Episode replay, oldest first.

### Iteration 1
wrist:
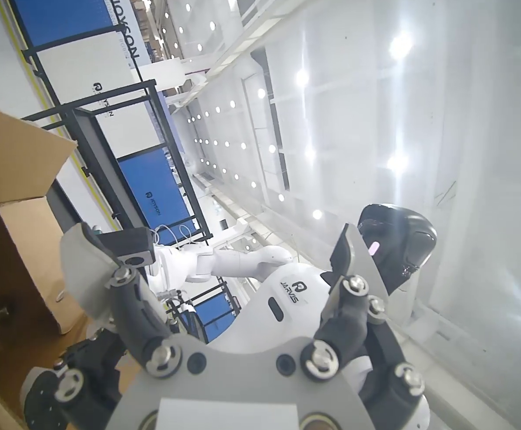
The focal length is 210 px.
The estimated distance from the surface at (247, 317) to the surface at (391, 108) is 16 ft.
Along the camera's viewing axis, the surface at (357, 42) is 13 ft out.
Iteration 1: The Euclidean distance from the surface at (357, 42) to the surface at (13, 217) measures 18 ft.

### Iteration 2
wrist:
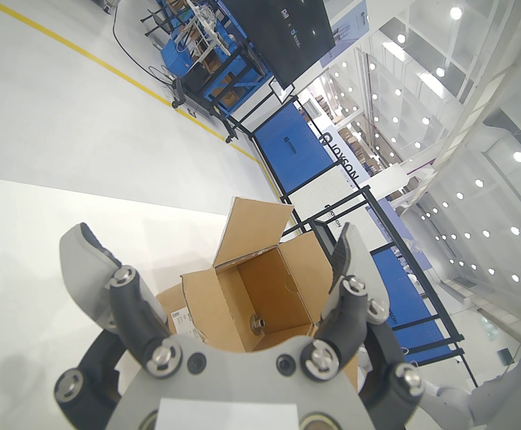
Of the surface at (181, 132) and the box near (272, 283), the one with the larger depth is the surface at (181, 132).
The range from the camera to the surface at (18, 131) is 3 ft.
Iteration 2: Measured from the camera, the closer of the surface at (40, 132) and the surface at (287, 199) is the surface at (40, 132).

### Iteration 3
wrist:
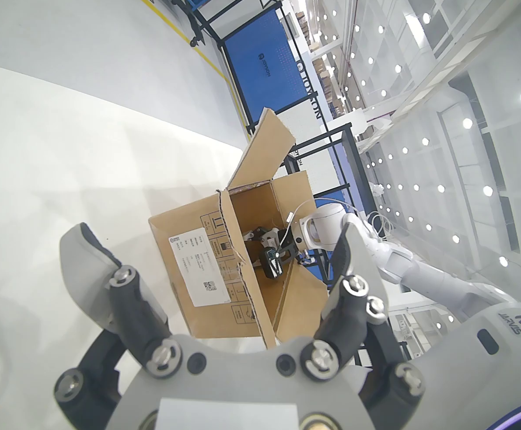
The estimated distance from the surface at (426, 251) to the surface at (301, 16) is 20 ft.

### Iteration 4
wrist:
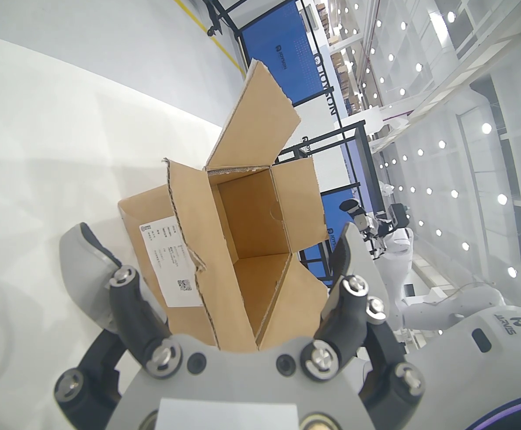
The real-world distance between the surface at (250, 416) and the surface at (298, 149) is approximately 4 ft.
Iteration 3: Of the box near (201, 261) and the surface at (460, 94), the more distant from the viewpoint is the surface at (460, 94).
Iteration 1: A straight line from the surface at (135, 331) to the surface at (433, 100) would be 16 ft long.
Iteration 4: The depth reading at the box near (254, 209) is 2 ft.
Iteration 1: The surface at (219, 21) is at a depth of 17 ft.
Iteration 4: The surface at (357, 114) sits 15 ft from the camera.
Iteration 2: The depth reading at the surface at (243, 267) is 2 ft.
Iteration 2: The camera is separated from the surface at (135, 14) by 9 ft.
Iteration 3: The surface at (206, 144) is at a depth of 2 ft.
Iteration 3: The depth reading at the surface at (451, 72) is 12 ft.
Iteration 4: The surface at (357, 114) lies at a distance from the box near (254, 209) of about 16 ft.
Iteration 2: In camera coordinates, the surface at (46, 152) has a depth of 3 ft.
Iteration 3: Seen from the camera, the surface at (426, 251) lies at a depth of 18 ft.
